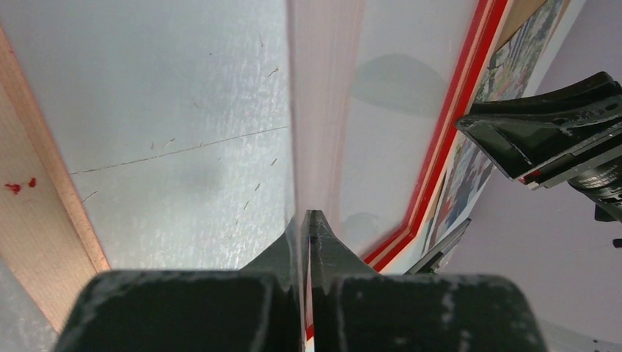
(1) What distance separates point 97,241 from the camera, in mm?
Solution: 112 millimeters
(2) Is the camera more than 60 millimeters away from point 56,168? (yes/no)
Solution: yes
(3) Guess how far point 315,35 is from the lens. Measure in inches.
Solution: 5.7 inches
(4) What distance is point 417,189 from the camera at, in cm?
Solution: 35.9 centimeters
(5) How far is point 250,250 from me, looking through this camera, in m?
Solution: 0.185 meters
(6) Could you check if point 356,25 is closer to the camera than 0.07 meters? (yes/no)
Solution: no
